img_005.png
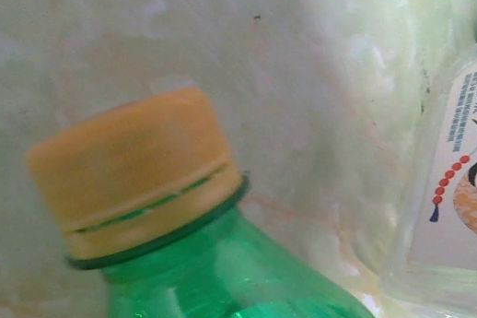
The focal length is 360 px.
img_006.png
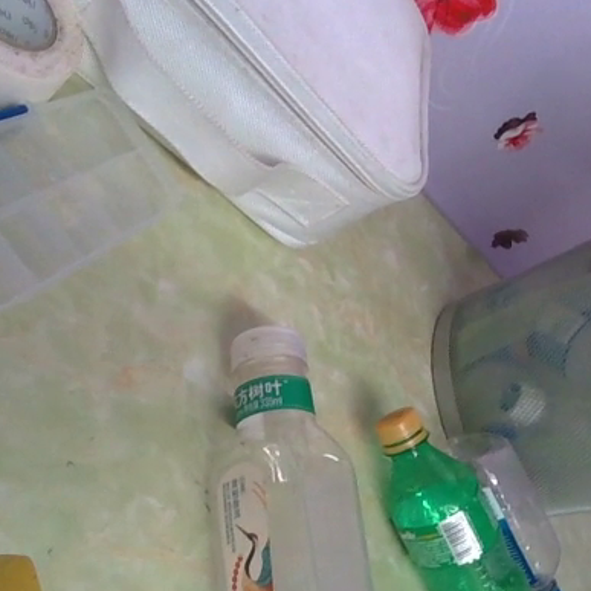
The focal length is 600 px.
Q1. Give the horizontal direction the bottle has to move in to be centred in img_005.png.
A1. left

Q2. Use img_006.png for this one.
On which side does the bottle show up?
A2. right

